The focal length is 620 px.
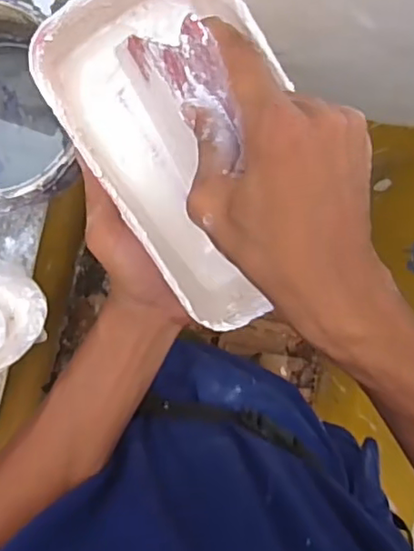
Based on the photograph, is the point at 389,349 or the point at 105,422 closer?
the point at 389,349

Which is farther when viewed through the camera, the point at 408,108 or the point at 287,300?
the point at 408,108

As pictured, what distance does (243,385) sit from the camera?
61.5 cm

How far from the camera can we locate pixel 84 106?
0.366m

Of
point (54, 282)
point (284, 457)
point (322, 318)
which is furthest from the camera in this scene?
point (54, 282)

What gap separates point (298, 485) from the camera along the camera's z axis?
17.48 inches

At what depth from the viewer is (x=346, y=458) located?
23.90 inches

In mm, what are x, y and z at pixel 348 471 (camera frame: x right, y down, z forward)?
(132, 184, 594)

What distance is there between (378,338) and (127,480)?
0.724 ft

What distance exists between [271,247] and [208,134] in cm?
6.8

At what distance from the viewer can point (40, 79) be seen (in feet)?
0.981

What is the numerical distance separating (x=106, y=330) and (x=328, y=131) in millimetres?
209

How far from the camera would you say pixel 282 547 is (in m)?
0.353

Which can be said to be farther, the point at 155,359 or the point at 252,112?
the point at 155,359

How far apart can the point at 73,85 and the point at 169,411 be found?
299 mm

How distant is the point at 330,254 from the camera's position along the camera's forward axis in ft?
0.884

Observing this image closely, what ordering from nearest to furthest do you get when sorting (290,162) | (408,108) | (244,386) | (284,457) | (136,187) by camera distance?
(290,162) < (136,187) < (284,457) < (244,386) < (408,108)

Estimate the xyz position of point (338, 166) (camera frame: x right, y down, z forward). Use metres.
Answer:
(0.055, -0.045, 0.257)

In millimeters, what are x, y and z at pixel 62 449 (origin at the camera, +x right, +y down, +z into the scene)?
(-93, 111, 396)

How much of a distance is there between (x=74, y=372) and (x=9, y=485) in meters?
0.080

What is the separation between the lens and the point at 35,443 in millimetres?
392

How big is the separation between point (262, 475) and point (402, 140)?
987 mm

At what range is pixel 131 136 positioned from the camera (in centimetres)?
37.8
